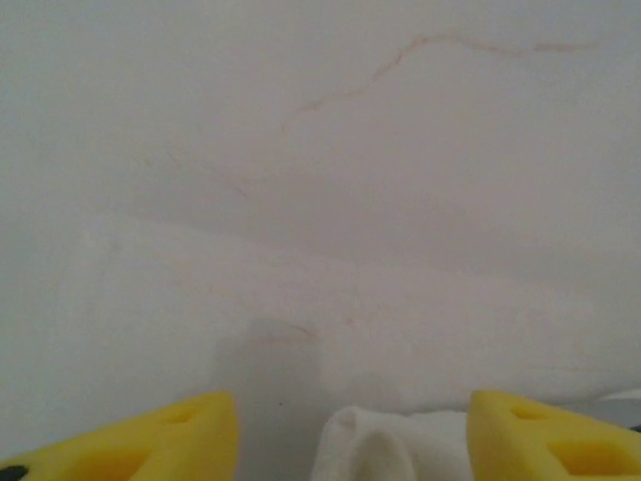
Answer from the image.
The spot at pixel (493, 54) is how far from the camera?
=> I'd estimate 6.7in.
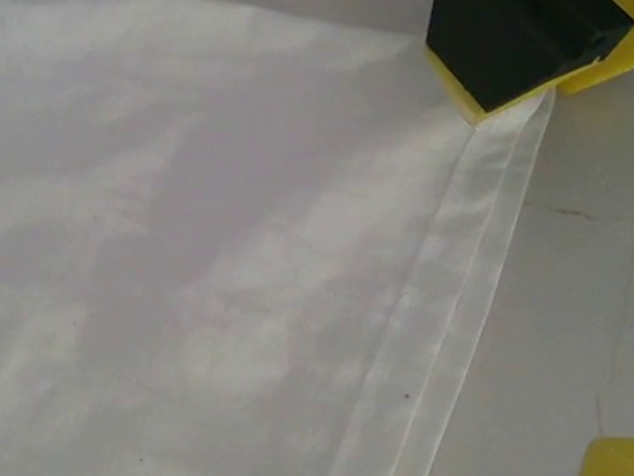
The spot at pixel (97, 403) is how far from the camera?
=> I'd estimate 10.3in.
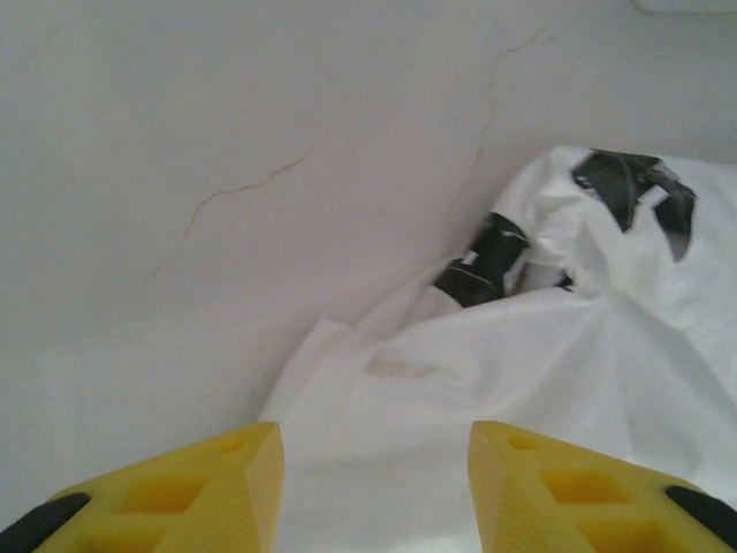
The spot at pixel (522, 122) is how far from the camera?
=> I'd estimate 13.0in.
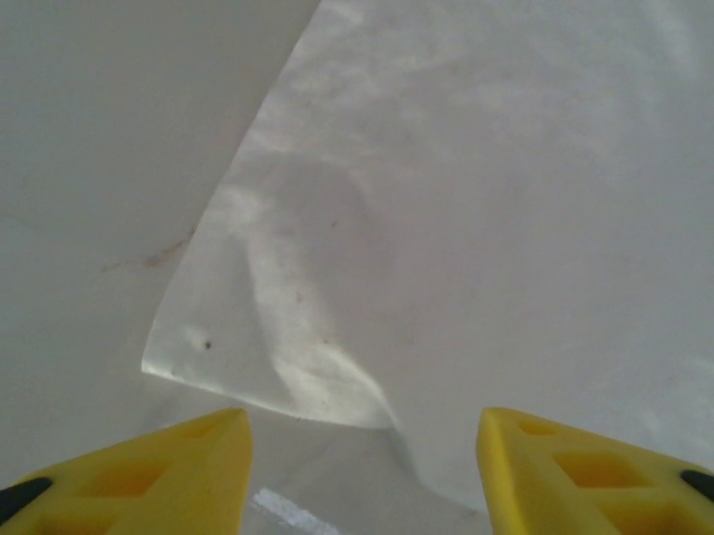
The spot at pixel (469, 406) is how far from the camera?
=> I'd estimate 7.5in.
